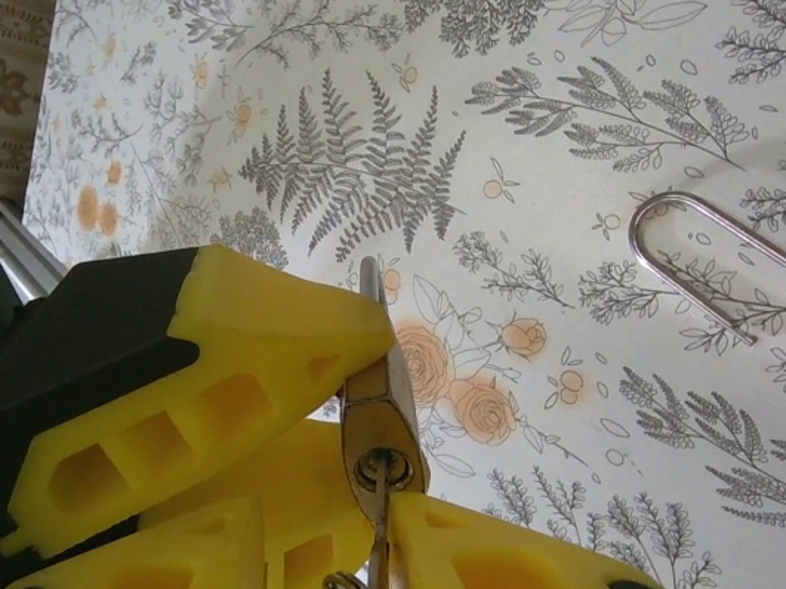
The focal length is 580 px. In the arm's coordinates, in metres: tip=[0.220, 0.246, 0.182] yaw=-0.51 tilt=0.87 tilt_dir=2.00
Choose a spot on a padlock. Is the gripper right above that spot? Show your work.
Padlock: pixel (379, 404)
Where the gripper would land: (630, 399)
Offset right in the image ~ 0.009 m, ignoring height (the point only appears left of the landing spot because of the viewpoint)
Offset up in the image ~ 0.019 m
Image right, in the arm's axes = (cos(yaw), sin(yaw)) = (cos(-0.51), sin(-0.51)) = (0.873, -0.488)
Image up, in the arm's axes = (-sin(yaw), cos(yaw)) = (0.488, 0.873)
Move = offset right * image right + offset up * image up = 0.009 * (0.873, -0.488) + 0.019 * (0.488, 0.873) = (0.017, 0.012) m
New position = tip + move = (0.220, 0.246) + (0.017, 0.012) = (0.237, 0.258) m
Distance to move = sqrt(0.017**2 + 0.012**2) = 0.021 m
Lined up (within 0.02 m)? 0.021 >= 0.02, so no
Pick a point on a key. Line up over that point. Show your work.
Key: pixel (381, 564)
Where the gripper would land: (630, 399)
Offset right in the image ~ 0.009 m, ignoring height (the point only appears left of the landing spot because of the viewpoint)
Offset up in the image ~ -0.006 m
Image right, in the arm's axes = (cos(yaw), sin(yaw)) = (cos(-0.51), sin(-0.51)) = (0.873, -0.488)
Image up, in the arm's axes = (-sin(yaw), cos(yaw)) = (0.488, 0.873)
Move = offset right * image right + offset up * image up = 0.009 * (0.873, -0.488) + (-0.006) * (0.488, 0.873) = (0.005, -0.010) m
New position = tip + move = (0.220, 0.246) + (0.005, -0.010) = (0.225, 0.236) m
Distance to move = sqrt(0.005**2 + (-0.010)**2) = 0.011 m
Lined up to begin with (within 0.02 m)? 0.011 < 0.02, so yes
